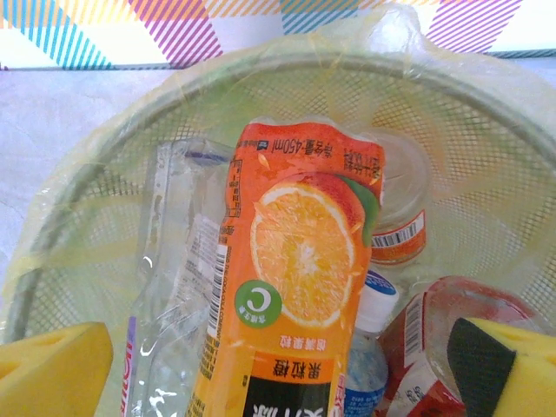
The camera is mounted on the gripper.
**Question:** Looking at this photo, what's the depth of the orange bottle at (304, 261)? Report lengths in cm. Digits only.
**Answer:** 11.3

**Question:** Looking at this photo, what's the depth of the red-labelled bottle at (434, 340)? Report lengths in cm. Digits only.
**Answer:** 15.3

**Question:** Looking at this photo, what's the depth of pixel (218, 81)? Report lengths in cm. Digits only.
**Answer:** 15.6

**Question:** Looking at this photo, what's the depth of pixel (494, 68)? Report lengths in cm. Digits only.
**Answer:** 13.9

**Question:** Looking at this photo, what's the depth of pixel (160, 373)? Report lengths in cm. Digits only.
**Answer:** 16.3

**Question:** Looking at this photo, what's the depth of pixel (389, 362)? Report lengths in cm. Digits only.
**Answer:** 17.7

